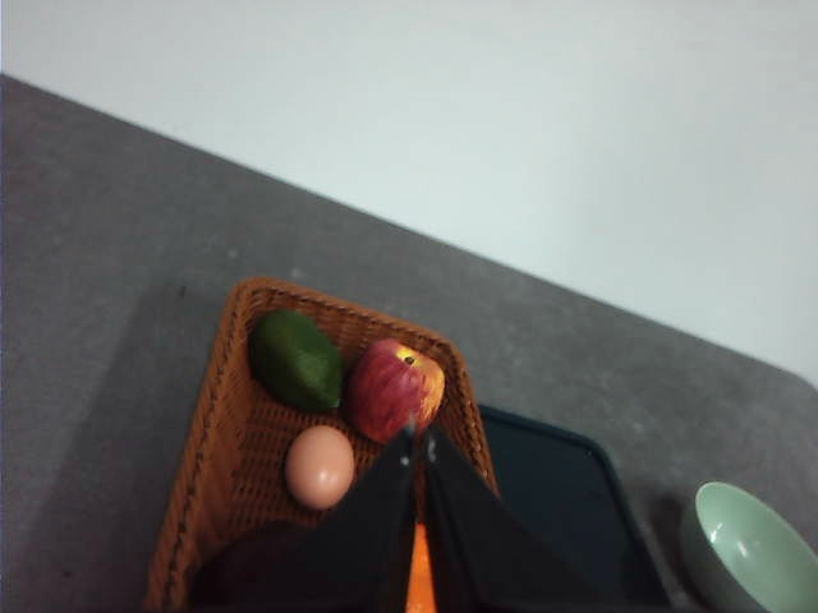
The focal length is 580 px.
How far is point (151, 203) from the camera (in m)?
0.568
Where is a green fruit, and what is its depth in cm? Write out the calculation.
Location: (297, 363)
Edges: (258, 323), (339, 404)
Apparent size = √((339 - 258)² + (404 - 323)²) = 115 px
Actual size ≈ 8.2 cm
Depth = focal length × actual size / apparent size = 580 × 8.2 / 115 = 41.4 cm
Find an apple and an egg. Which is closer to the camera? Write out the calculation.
Apple: at (396, 383), depth ≈ 40.5 cm
Egg: at (320, 466), depth ≈ 35.4 cm
Comparison: 35.4 < 40.5
Answer: egg
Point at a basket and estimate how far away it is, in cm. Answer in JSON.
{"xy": [228, 492], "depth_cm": 34.8}
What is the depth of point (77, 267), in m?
0.456
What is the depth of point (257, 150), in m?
0.709
